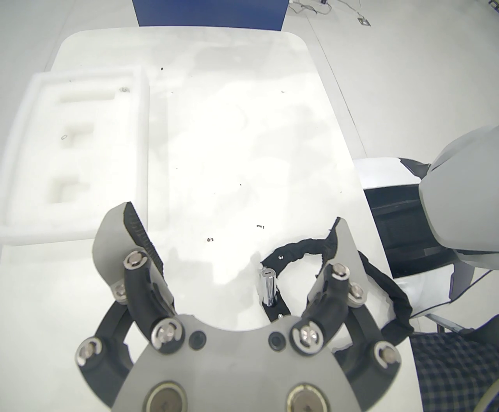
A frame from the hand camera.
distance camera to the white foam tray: 27.4 cm
